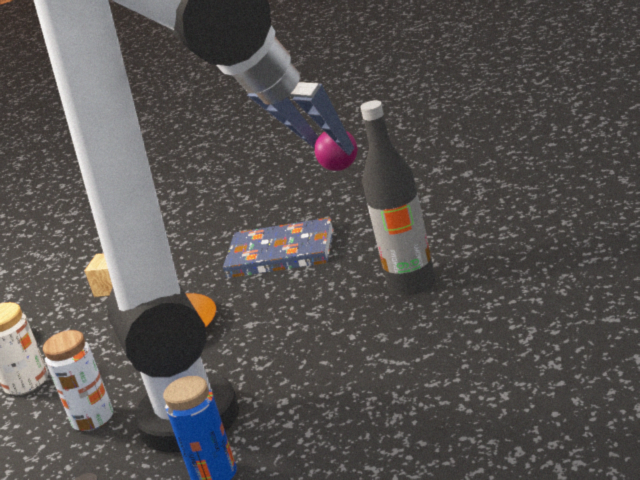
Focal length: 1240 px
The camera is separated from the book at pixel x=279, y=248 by 6.8 ft.
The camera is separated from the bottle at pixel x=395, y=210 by 6.0 ft.
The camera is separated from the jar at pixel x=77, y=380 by 5.6 ft.
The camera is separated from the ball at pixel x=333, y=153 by 5.3 ft.
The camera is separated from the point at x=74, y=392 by 5.7 ft.
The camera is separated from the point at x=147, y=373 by 5.3 ft.
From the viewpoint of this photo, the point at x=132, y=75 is 10.3 ft away.
